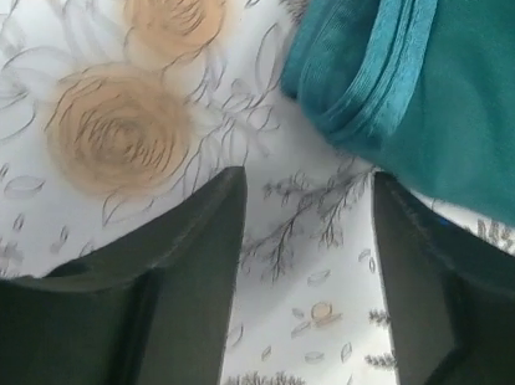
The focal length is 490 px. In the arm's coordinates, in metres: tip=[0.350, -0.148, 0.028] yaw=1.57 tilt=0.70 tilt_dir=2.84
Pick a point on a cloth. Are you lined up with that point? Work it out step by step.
Cloth: pixel (496, 77)
Going straight down, the gripper lands at: (300, 172)
Error right in the picture ≈ 0.054 m
Error up in the picture ≈ 0.033 m
Picture right, in the arm's axes = (cos(yaw), sin(yaw)) = (cos(1.57), sin(1.57)) = (0.001, 1.000)
Picture up, in the arm's axes = (-sin(yaw), cos(yaw)) = (-1.000, 0.001)
Move = error right * picture right + error up * picture up = 0.054 * (0.001, 1.000) + 0.033 * (-1.000, 0.001) = (-0.033, 0.054) m
New position = tip + move = (0.350, -0.148) + (-0.033, 0.054) = (0.317, -0.094) m
Length of the move = sqrt((-0.033)^2 + 0.054^2) = 0.063 m
Lined up (within 0.02 m)? 0.063 >= 0.02, so no
